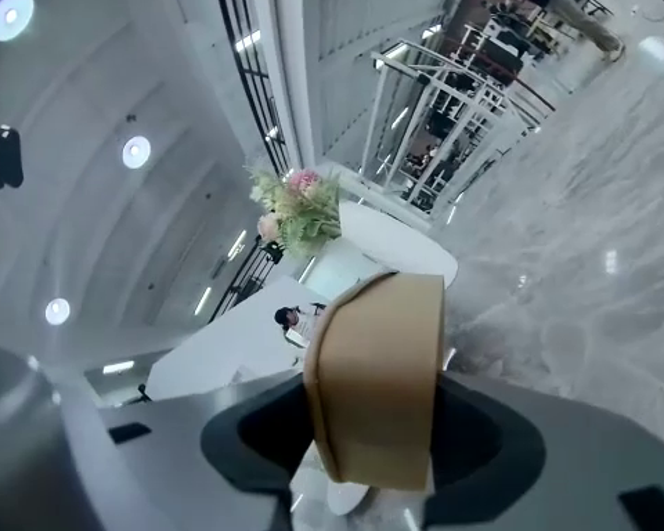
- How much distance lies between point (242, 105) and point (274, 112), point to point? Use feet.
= 6
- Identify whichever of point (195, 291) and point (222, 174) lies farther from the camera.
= point (195, 291)
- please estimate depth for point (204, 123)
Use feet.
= 13
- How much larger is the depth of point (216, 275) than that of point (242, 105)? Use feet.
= 12
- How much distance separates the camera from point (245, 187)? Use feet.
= 21
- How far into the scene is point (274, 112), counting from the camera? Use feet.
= 10
